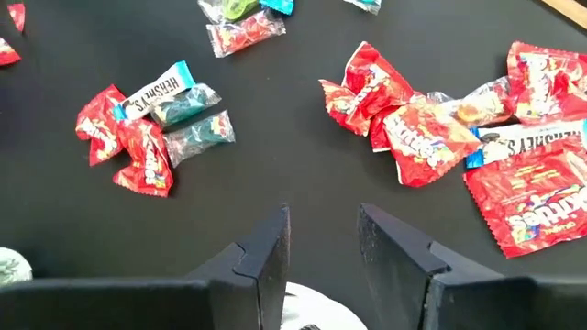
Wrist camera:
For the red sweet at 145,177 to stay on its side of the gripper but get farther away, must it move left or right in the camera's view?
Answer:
Left.
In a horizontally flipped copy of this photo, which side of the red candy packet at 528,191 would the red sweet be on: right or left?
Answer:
Right.
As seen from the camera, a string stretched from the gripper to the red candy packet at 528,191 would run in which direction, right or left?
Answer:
Right.
